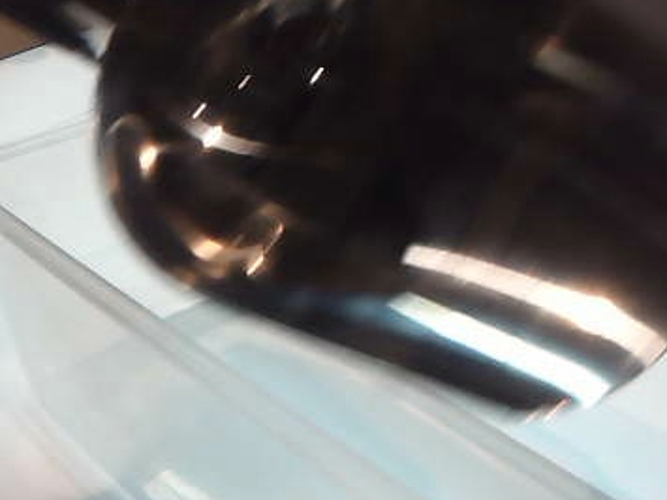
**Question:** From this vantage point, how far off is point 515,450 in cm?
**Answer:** 32.7 centimeters.

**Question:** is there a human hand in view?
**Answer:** No, there's no hand in view.

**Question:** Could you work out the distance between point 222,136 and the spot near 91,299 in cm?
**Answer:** 6.4 centimeters.

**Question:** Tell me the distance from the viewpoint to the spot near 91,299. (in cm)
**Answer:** 25.8 centimeters.

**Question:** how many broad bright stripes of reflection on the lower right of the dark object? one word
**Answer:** Two

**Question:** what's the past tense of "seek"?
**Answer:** The past tense of "seek" is "sought".

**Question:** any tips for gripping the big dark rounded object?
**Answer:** Grip gently but securely; smooth surface may slip.

